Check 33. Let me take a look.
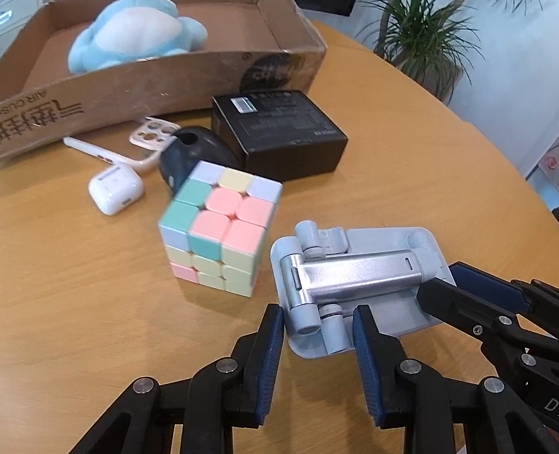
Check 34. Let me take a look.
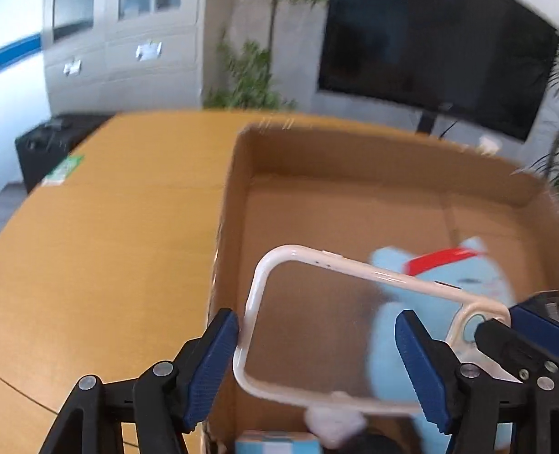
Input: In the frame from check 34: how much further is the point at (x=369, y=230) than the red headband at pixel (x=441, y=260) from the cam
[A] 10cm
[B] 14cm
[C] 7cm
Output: A
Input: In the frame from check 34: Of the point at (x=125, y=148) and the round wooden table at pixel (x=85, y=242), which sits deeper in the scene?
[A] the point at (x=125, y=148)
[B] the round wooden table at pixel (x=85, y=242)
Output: A
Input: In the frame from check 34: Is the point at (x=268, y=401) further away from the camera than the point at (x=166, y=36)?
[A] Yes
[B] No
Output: B
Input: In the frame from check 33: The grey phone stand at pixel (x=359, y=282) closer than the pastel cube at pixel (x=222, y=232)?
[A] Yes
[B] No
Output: A
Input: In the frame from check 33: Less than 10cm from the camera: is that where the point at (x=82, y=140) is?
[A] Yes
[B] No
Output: B
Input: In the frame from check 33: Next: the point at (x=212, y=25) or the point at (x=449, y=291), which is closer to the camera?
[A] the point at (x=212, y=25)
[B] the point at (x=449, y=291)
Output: B
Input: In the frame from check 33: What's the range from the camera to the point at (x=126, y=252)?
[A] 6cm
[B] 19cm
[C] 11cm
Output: B
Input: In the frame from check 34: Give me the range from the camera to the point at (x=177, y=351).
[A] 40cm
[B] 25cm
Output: B
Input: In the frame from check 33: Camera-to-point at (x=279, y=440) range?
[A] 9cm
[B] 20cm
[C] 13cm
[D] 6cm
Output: C
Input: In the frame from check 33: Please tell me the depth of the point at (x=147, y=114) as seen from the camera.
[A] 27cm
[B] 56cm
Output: A
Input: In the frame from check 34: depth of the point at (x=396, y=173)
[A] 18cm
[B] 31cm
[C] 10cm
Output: B
